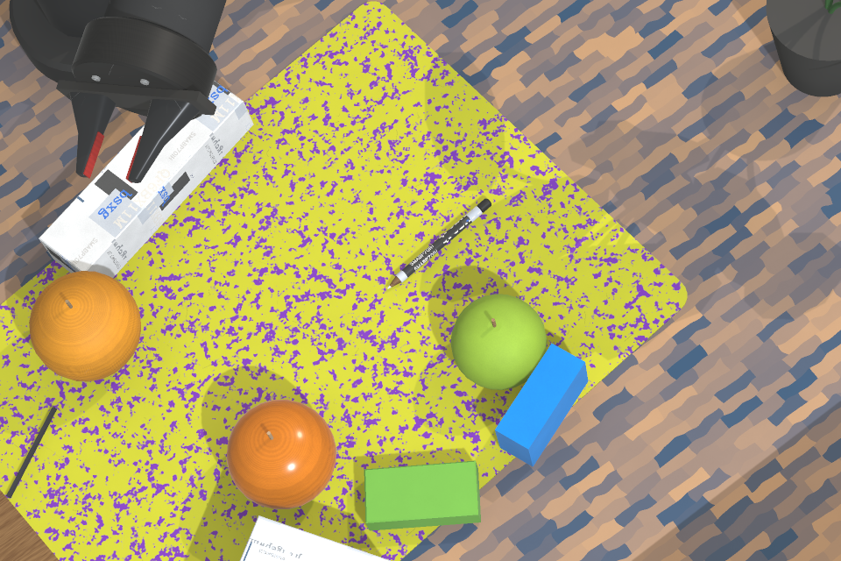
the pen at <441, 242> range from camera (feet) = 4.9
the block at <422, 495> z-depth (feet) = 4.6
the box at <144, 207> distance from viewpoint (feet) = 4.9
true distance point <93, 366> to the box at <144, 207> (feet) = 0.4
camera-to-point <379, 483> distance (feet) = 4.6
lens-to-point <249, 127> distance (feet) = 5.1
